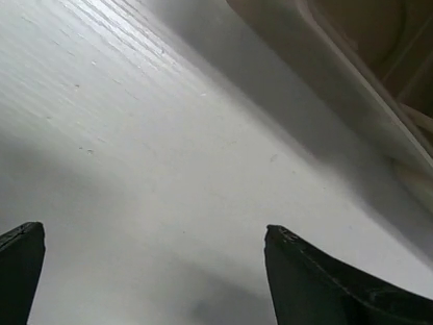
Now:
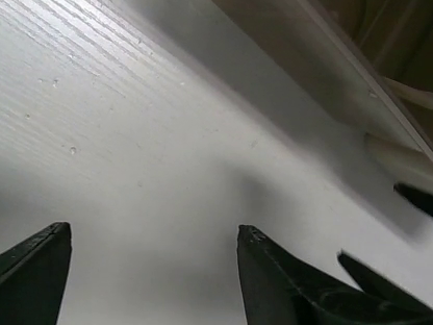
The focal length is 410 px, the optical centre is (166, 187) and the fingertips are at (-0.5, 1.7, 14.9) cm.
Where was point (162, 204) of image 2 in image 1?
[175, 209]
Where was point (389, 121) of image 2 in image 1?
[410, 149]
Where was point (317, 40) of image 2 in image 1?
[336, 66]
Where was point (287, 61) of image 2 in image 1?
[313, 80]
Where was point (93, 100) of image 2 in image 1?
[112, 106]
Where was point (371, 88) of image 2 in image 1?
[389, 116]
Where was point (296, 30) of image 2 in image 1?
[316, 53]
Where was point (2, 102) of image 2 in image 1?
[25, 103]
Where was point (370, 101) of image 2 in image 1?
[391, 128]
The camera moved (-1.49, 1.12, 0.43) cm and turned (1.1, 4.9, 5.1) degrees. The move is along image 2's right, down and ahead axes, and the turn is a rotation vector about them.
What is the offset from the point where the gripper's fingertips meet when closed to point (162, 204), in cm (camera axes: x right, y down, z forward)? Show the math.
In image 1: (175, 209)
Lens distortion: small
Corrected for the turn = (175, 209) rotated by (-1.1, -4.9, -5.1) degrees = (142, 218)
Parallax in x = 142 − 162 = -20 px
Pixels from centre = 142 − 166 = -24 px
Depth = (focal length × move right − pixels from centre × move ahead) / parallax = (410 × (-1.49) − (-24) × 0.43) / (-20) = (-610.9 − (-10.32)) / (-20) = -600.58 / (-20) = 30.0 cm
Right of the camera = (x − centre x) × depth / focal length = (162 − 166) × 30.0 / 410 = -0.3 cm
Down from the camera = (y − centre y) × depth / focal length = (204 − 187) × 30.0 / 410 = 1.2 cm
From the fingertips = (right, down, depth) − fingertips = (-0.3, 1.2, 30.0) − (-0.5, 1.7, 14.9) = (0.2, -0.5, 15.1) cm
Is that point where the fingertips would close? no
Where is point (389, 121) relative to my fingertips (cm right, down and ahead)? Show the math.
In image 1: (410, 149)
Lens distortion: small
Corrected for the turn = (410, 149) rotated by (-1.1, -4.9, -5.1) degrees = (361, 139)
Parallax in x = 361 − 389 = -28 px
Pixels from centre = 361 − 166 = 195 px
Depth = (focal length × move right − pixels from centre × move ahead) / parallax = (410 × (-1.49) − 195 × 0.43) / (-28) = (-610.9 − 83.85) / (-28) = -694.75 / (-28) = 24.8 cm
Right of the camera = (x − centre x) × depth / focal length = (389 − 166) × 24.8 / 410 = 13.5 cm
Down from the camera = (y − centre y) × depth / focal length = (121 − 187) × 24.8 / 410 = -4.0 cm
From the fingertips = (right, down, depth) − fingertips = (13.5, -4.0, 24.8) − (-0.5, 1.7, 14.9) = (14.0, -5.7, 9.9) cm
Is that point where the fingertips would close? no
